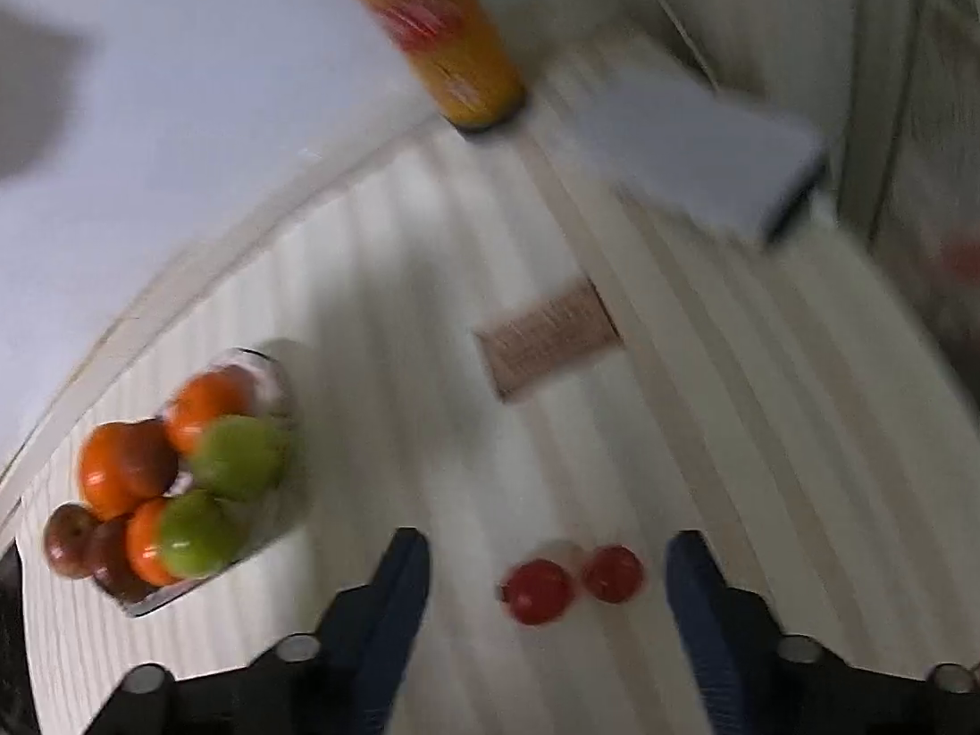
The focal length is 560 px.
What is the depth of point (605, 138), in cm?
30.5
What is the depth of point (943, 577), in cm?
19.2
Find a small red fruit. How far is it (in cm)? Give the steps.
Pixel: (538, 594)
Opposite edges: (519, 566), (557, 617)
Apparent size = sqrt((557 - 519)**2 + (617 - 566)**2) = 64 px
Actual size ~ 2.9 cm
Depth = focal length * actual size / apparent size = 560 * 2.9 / 64 = 25.4 cm
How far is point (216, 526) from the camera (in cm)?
27.6
